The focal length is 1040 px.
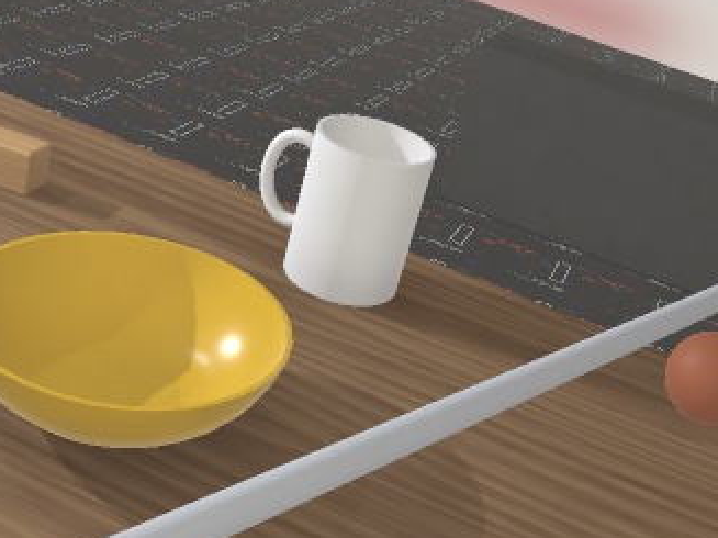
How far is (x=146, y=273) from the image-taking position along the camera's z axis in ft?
2.029

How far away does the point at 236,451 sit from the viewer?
1.804 ft

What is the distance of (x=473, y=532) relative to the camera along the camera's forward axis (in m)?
0.537

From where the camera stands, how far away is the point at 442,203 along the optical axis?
2597 mm

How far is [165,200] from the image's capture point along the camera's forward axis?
79.2 centimetres
